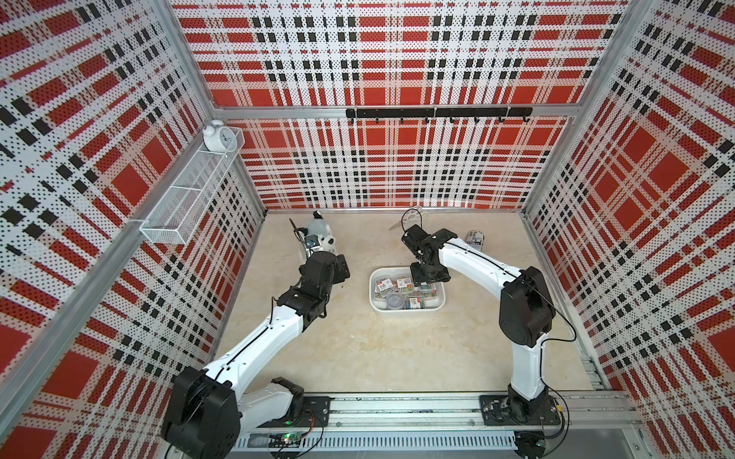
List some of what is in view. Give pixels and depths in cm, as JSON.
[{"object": "white alarm clock", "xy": [217, 138], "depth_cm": 81.1}, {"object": "white wire mesh shelf", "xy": [175, 220], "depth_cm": 69.5}, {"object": "black hook rail", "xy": [425, 113], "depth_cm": 90.4}, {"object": "aluminium base rail", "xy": [407, 424], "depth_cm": 74.1}]
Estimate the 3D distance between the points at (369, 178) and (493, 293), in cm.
76.8
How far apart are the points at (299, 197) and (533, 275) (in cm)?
100.2
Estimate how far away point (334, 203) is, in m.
1.275
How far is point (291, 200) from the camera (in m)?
1.248
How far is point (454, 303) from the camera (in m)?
0.938
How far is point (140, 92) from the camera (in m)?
0.661
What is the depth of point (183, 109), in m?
0.803
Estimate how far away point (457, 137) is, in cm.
102.3
